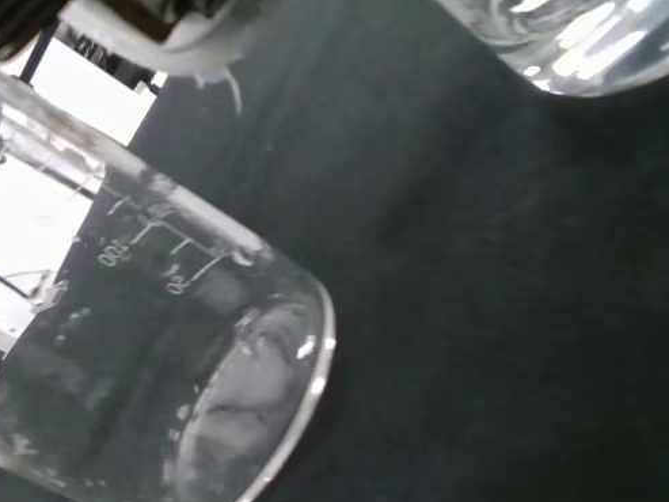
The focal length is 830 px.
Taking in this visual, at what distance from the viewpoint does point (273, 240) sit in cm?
22.1

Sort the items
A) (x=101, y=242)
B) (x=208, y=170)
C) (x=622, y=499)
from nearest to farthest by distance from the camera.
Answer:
(x=622, y=499)
(x=101, y=242)
(x=208, y=170)

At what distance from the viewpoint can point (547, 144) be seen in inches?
5.63

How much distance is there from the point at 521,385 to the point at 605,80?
5.2 cm

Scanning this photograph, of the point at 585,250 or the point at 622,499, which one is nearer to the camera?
the point at 622,499

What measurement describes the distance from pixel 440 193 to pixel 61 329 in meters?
0.075

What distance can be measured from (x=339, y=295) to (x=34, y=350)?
63mm

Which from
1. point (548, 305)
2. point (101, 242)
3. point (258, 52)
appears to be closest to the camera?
point (548, 305)

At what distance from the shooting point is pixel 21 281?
0.133 meters

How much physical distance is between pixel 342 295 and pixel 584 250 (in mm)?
62

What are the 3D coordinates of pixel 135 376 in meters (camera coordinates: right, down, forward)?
(-0.035, 0.022, 0.143)

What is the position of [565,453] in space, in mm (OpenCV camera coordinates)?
(28, 25, 103)

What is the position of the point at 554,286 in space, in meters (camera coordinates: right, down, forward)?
(0.032, 0.005, 0.121)

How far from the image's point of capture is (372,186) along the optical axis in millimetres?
190

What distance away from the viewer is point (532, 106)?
15.4 cm

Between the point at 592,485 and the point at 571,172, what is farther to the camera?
the point at 571,172

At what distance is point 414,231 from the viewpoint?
0.163 metres

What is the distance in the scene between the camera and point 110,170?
0.146 meters

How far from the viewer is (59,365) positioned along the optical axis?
0.449ft

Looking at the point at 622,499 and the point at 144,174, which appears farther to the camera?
the point at 144,174

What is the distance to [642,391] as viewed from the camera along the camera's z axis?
9.9cm

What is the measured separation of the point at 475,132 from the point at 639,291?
66 mm

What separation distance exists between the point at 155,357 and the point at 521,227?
0.066m
